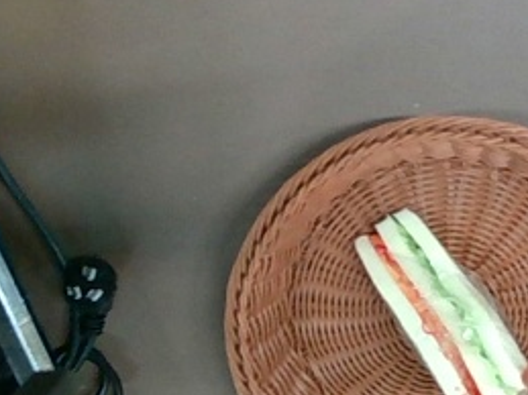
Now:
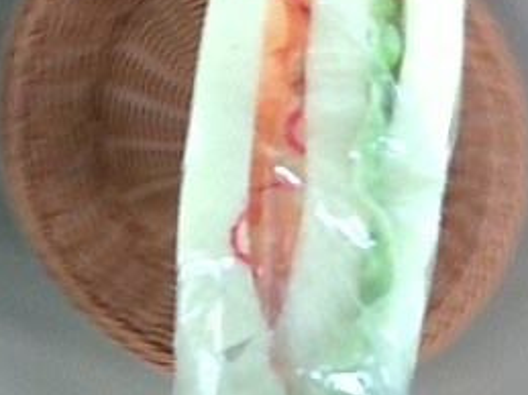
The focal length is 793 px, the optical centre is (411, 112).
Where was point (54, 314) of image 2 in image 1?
out of view
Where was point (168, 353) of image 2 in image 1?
out of view
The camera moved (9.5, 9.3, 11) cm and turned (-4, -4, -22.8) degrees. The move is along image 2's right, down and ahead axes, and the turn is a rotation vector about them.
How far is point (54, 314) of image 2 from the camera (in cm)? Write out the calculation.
Match in image 1: out of view, so can't triangulate
Depth by eye ≈ 52.6 cm
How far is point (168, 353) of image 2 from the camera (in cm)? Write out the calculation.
Match in image 1: out of view, so can't triangulate
Depth by eye ≈ 46.8 cm
